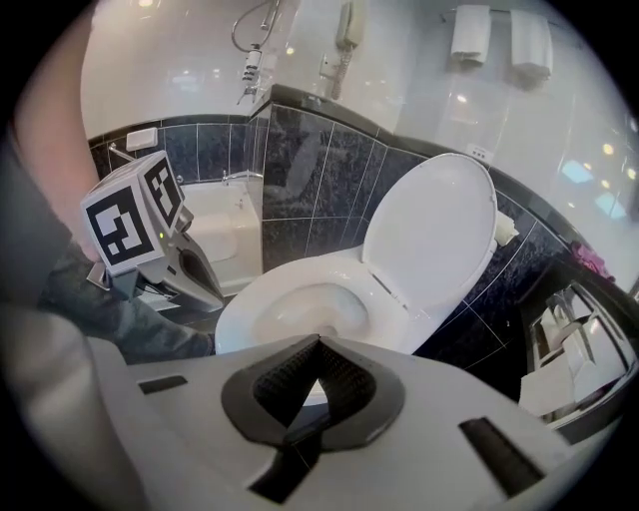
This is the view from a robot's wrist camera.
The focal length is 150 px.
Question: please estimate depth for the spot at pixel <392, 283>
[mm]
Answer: 442 mm from the camera.

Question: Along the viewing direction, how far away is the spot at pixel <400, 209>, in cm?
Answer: Approximately 43.0 cm.

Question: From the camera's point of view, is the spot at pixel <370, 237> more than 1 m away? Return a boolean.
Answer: False

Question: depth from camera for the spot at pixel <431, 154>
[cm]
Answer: Looks like 45.9 cm.

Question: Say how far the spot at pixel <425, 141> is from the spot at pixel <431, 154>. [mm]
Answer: Approximately 67 mm.

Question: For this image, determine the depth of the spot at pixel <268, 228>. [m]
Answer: Somewhere near 0.610 m.

